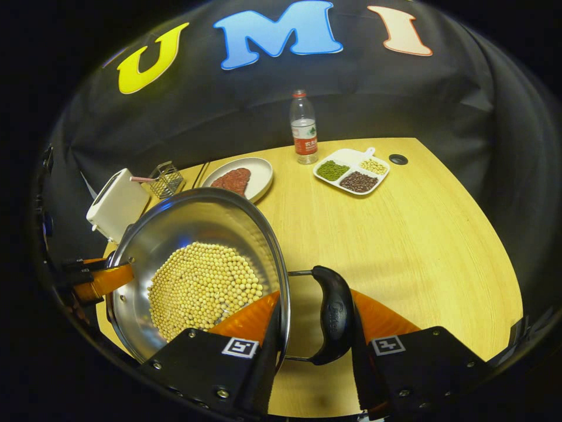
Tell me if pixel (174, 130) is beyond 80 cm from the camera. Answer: No.
